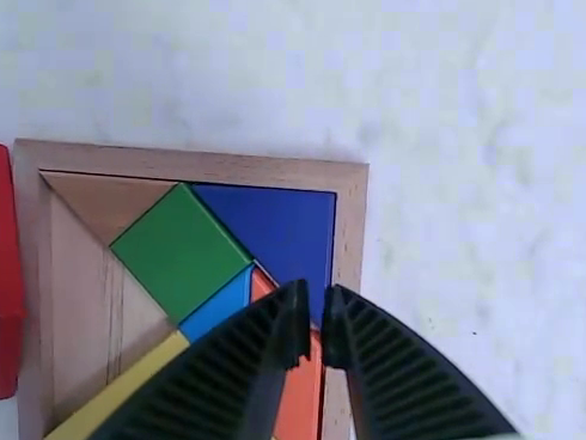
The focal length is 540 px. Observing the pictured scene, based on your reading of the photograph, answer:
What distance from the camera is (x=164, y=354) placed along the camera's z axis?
198 millimetres

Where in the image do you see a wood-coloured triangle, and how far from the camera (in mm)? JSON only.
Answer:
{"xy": [103, 200], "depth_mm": 193}

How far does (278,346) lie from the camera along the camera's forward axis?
0.116 m

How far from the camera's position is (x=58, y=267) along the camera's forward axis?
204 mm

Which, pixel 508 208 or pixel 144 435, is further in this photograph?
pixel 508 208

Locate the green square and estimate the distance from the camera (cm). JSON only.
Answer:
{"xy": [181, 250], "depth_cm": 19.0}

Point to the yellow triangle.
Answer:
(121, 395)

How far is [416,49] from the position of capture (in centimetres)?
17.0

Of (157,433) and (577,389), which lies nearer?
(157,433)

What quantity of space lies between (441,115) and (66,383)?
0.548 feet

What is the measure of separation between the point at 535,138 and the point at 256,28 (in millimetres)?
96

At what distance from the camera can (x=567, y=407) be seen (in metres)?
0.182

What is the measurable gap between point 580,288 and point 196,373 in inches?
5.29

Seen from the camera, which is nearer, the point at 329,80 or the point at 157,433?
the point at 157,433

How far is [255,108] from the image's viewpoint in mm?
182

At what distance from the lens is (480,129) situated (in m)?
0.171

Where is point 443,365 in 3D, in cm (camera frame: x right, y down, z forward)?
(2.8, 2.7, 10.0)

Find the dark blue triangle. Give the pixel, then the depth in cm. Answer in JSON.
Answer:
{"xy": [284, 222], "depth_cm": 18.2}

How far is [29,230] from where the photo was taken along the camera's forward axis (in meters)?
0.201

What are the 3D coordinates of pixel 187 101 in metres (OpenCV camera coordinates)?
(-0.036, -0.041, 0.189)

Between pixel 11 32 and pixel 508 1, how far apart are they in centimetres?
16.9
